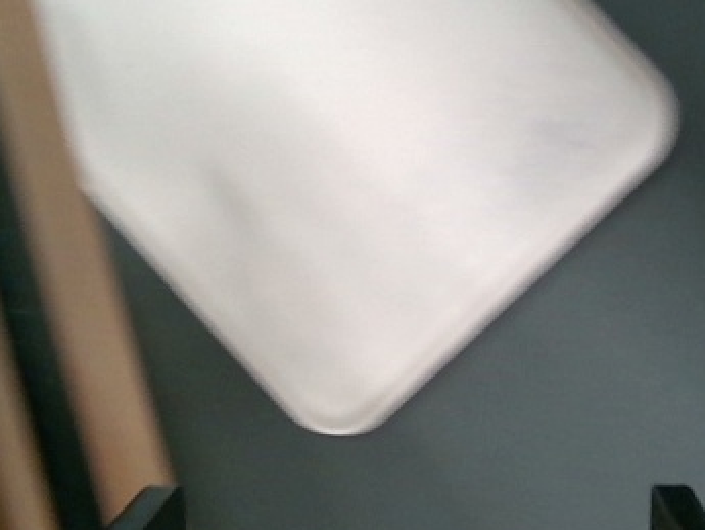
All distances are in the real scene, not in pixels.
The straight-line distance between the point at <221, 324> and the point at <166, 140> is 11 cm.
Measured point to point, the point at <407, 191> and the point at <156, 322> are 17 cm apart.
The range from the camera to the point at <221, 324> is 47 cm.
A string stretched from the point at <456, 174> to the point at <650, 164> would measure 11 cm.
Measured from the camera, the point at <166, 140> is 47 cm away.
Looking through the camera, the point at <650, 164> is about 42 cm away.
